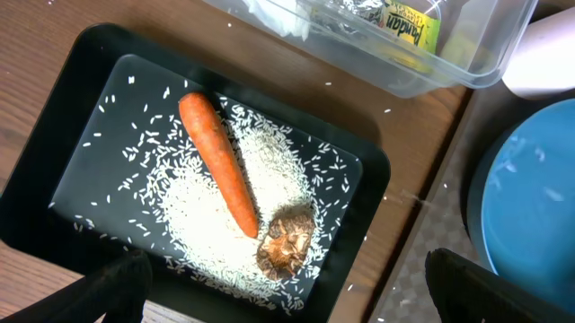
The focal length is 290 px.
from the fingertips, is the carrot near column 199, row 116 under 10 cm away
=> no
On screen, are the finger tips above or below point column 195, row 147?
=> below
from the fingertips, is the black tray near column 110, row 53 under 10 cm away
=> no
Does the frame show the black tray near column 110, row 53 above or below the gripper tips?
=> above
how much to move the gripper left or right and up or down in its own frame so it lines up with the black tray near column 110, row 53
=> left 15.5 cm, then up 4.7 cm
